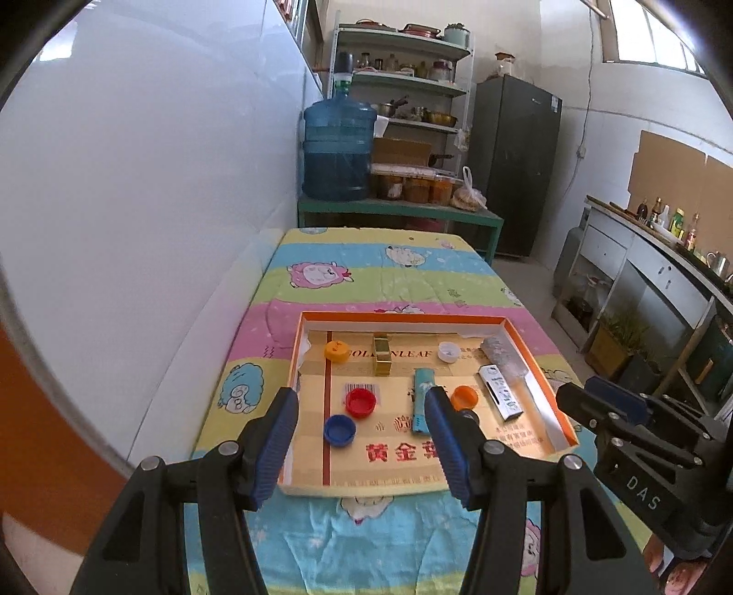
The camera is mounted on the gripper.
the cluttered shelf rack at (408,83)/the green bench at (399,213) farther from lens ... the cluttered shelf rack
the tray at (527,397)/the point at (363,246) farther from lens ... the point at (363,246)
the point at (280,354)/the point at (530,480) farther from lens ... the point at (280,354)
